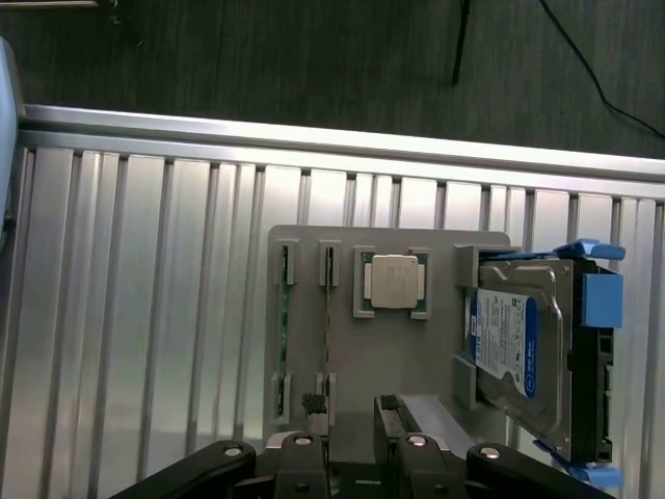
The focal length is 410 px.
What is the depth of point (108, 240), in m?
0.350
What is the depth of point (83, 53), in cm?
119.3
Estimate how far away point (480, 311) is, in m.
0.310
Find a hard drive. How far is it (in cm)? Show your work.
Position in the image: (541, 363)
Opposite edges: (540, 260), (540, 441)
Size in the image = 441 - 260 = 181 px
Actual size: about 10.0 cm
Depth = focal length * actual size / size in the image = 410 * 10.0 / 181 = 22.7 cm
